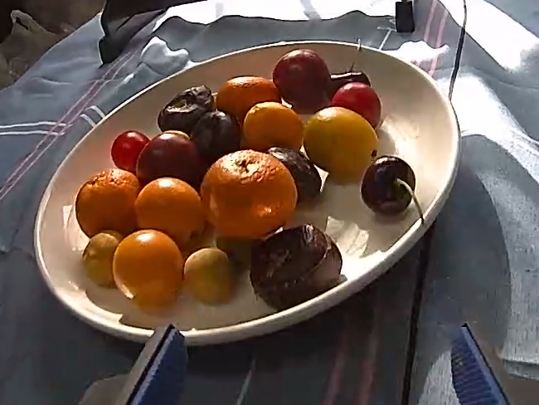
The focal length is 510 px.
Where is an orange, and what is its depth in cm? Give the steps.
Pixel: (250, 192)
Edges: (207, 215), (288, 172)
Apparent size = √((288 - 207)² + (215 - 172)²) = 92 px
True size ≈ 4.4 cm
Distance = focal length × true size / apparent size = 510 × 4.4 / 92 = 24.4 cm
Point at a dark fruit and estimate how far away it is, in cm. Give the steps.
Pixel: (297, 264)
Edges: (252, 286), (334, 244)
Apparent size = √((334 - 252)² + (286 - 244)²) = 92 px
True size ≈ 4.1 cm
Distance = focal length × true size / apparent size = 510 × 4.1 / 92 = 22.7 cm
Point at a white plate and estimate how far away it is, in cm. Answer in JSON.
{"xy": [421, 133], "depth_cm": 29.1}
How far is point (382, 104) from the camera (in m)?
0.328
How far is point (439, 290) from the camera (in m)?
0.225
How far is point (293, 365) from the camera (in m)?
0.219
